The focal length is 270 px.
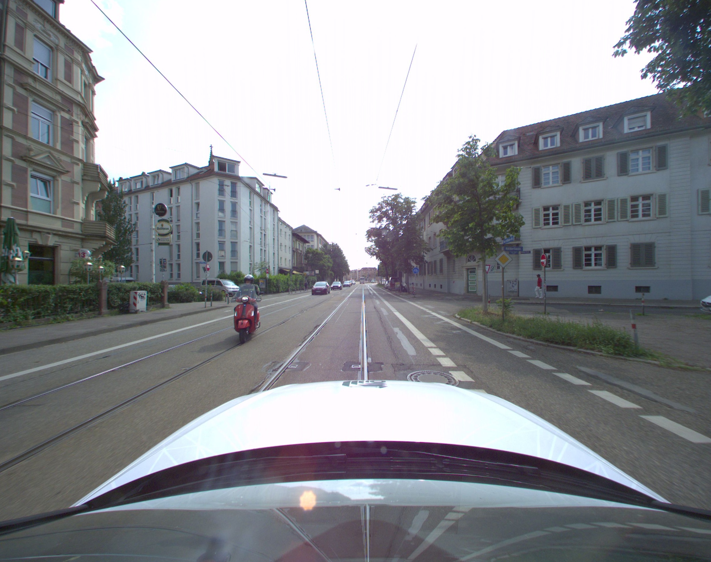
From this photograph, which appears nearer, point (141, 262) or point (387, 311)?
point (387, 311)

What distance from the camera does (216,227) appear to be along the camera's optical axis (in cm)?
3492

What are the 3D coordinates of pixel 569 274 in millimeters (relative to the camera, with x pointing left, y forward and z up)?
(-15930, 20314, 405)

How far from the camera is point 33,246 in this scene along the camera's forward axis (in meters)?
13.8

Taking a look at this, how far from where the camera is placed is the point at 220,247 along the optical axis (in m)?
39.6

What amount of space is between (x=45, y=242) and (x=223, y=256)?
21479mm

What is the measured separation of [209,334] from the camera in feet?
25.2

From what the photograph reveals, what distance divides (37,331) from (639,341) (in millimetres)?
16694

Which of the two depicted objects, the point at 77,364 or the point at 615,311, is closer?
the point at 77,364

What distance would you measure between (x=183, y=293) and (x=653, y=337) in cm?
2417

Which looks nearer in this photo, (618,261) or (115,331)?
(115,331)

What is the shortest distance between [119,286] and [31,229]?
6.34 meters

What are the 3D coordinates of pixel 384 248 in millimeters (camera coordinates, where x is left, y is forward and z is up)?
(-2995, 32648, 3726)

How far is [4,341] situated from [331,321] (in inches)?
341

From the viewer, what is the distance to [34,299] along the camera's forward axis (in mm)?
9200

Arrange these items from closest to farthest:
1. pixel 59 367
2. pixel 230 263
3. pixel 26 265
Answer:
1. pixel 59 367
2. pixel 26 265
3. pixel 230 263

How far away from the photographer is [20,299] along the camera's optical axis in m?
8.83

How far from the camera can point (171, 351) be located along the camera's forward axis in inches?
230

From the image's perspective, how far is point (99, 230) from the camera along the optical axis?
16.5m

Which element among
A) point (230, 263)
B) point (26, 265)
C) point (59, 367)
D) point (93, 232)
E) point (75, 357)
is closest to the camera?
point (59, 367)

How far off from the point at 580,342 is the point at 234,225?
37900mm

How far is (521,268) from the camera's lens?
71.4 ft

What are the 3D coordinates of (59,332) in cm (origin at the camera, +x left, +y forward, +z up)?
(918, 812, -160)
